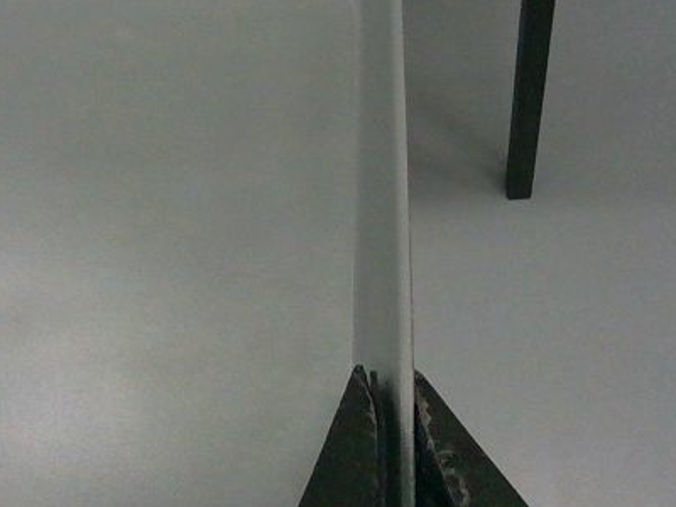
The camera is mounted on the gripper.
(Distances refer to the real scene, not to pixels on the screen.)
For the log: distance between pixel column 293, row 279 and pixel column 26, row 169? About 0.058m
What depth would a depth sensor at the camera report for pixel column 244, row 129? About 0.131m
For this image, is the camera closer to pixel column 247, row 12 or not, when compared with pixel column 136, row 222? No
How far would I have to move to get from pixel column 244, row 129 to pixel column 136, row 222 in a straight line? About 0.028m
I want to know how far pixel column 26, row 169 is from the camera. About 0.128m
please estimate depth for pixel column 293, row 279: About 0.116m
